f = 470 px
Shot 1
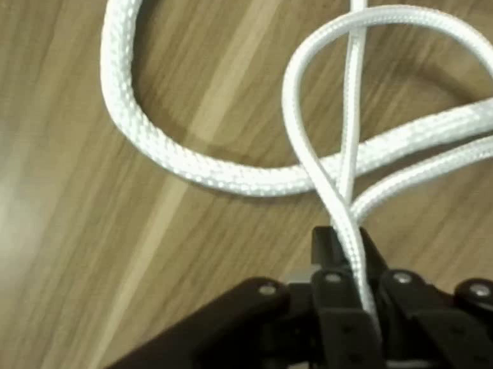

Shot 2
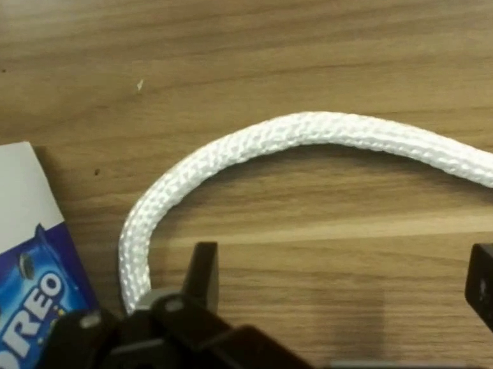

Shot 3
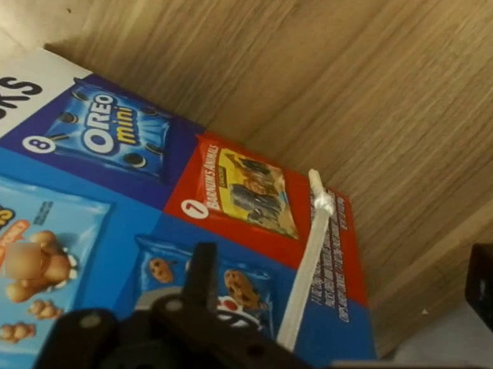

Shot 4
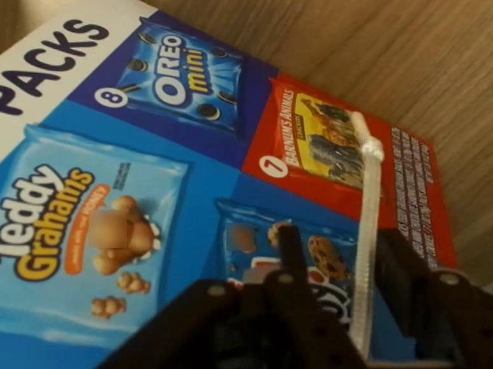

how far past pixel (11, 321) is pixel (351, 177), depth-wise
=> 0.100 meters.
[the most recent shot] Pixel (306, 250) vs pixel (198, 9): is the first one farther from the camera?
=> No.
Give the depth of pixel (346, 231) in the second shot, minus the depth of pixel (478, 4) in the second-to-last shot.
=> -0.051 meters.
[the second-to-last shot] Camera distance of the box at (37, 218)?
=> 0.190 meters.
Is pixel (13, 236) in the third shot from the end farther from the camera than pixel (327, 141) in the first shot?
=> No.
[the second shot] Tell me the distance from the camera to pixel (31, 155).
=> 0.214 meters.
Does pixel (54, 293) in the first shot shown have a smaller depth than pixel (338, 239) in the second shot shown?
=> No.
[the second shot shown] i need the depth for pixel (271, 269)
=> 0.220 meters.
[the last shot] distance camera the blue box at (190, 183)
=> 0.186 meters.
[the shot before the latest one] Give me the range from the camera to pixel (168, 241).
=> 0.212 meters.
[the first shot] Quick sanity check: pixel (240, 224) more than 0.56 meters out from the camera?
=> No.
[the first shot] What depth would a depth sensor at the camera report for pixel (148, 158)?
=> 0.234 meters.
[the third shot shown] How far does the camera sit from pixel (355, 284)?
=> 0.254 meters.
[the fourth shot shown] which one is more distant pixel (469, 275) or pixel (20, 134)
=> Pixel (469, 275).
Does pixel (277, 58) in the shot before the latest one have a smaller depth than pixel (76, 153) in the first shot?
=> No.
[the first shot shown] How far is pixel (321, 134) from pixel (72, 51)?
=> 0.123 meters.
